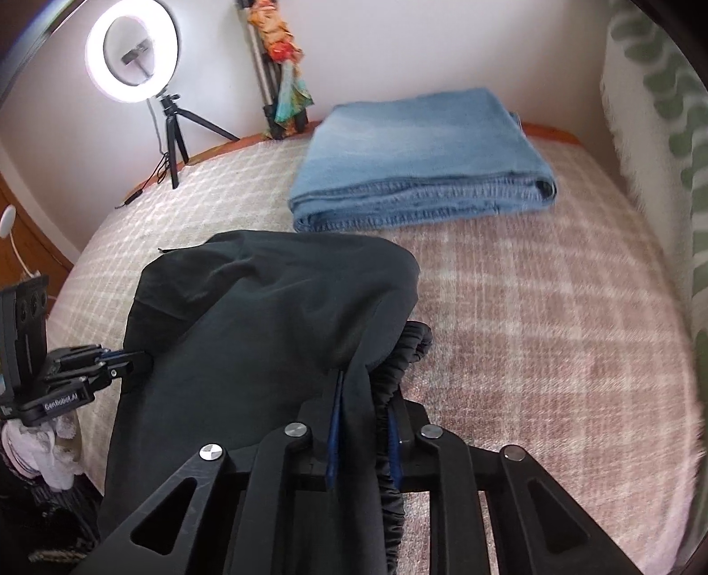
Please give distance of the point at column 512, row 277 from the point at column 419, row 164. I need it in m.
0.122
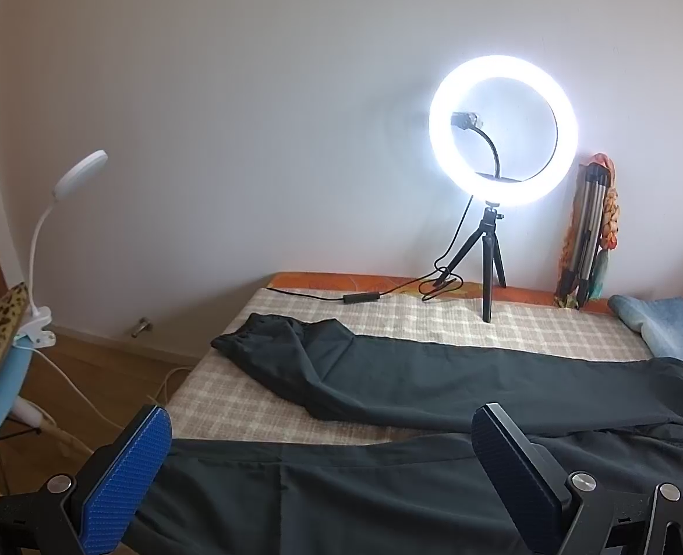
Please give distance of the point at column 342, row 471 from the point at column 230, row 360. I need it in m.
0.259
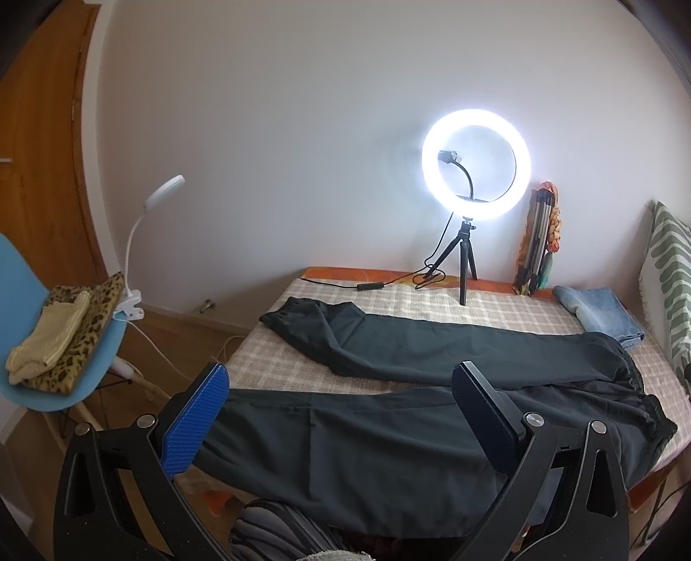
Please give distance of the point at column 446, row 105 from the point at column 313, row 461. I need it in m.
0.733
